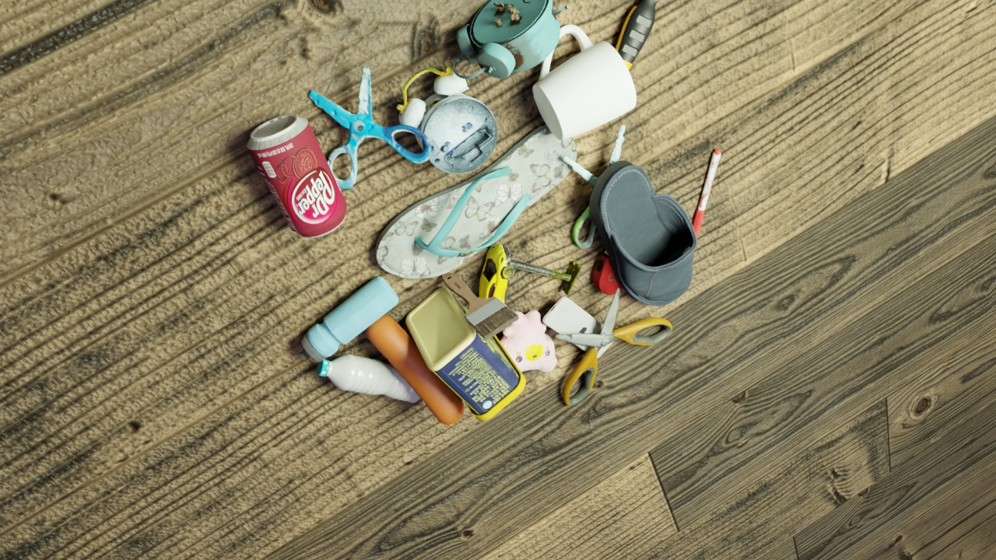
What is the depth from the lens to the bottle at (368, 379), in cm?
87.6
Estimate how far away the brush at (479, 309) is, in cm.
81.5
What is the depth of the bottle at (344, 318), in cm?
82.8
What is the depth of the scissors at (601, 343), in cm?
100.0
